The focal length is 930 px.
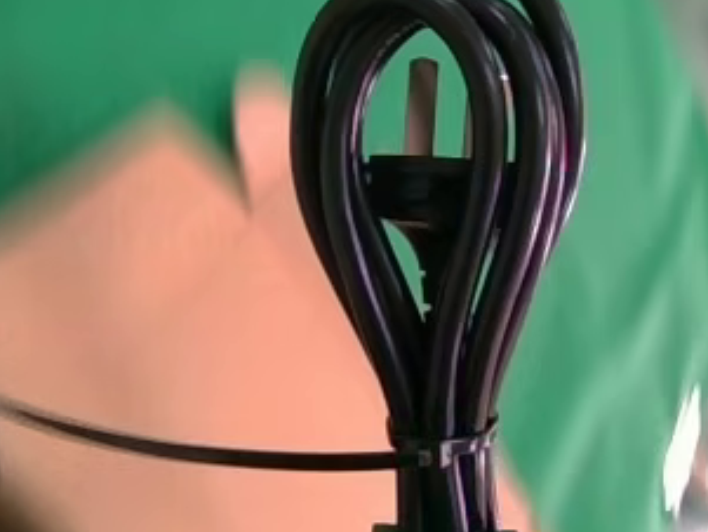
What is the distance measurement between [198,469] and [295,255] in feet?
0.368

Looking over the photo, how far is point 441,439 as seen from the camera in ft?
0.436

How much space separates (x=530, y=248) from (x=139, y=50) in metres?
0.288

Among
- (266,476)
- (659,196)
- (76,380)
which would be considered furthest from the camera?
(659,196)

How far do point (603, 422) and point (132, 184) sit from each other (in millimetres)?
348

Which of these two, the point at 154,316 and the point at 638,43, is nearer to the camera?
the point at 154,316

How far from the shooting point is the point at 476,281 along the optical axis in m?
0.129

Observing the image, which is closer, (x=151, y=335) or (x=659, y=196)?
(x=151, y=335)

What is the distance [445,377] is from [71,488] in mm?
194

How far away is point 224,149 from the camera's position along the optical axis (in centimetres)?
39.9

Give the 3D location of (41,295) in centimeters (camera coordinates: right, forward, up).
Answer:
(-9.9, 29.9, -0.9)

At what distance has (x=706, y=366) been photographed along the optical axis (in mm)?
672

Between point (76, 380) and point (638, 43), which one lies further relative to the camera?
point (638, 43)

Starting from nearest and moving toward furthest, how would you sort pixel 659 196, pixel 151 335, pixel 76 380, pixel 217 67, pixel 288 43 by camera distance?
1. pixel 76 380
2. pixel 151 335
3. pixel 217 67
4. pixel 288 43
5. pixel 659 196

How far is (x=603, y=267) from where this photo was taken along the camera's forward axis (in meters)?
0.593

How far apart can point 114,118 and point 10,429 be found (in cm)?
13.6

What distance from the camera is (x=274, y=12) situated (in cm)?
43.6

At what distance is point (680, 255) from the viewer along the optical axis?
0.671 metres

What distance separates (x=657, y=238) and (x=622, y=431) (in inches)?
5.88

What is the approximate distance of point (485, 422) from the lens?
0.135m

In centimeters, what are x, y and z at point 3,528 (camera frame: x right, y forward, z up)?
(-10.1, 27.3, -7.5)

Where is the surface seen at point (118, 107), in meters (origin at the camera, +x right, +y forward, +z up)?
(-0.093, 0.365, 0.063)

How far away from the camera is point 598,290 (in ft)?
1.924
